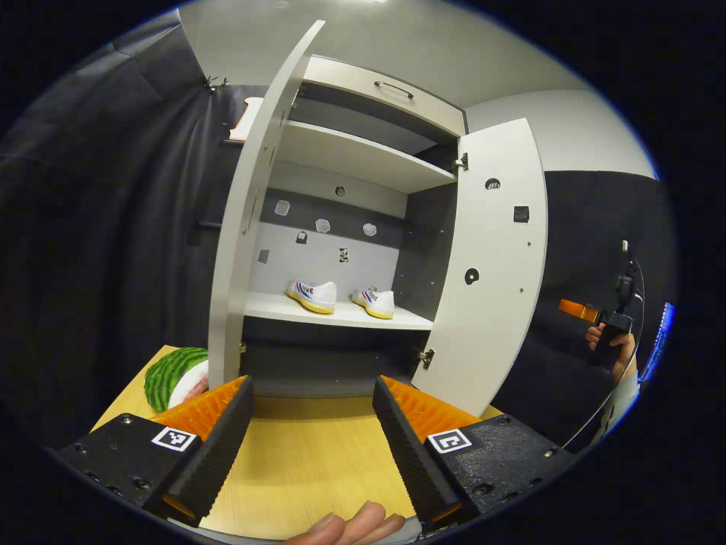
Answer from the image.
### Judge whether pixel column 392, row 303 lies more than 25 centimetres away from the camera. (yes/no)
yes

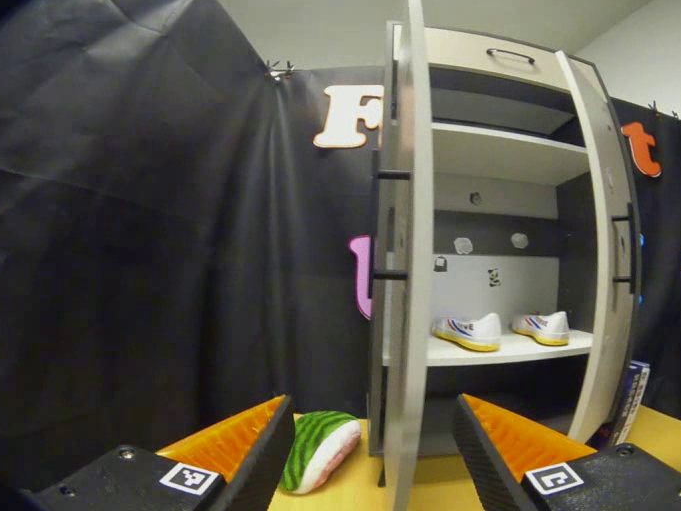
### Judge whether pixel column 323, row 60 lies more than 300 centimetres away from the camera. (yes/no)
no

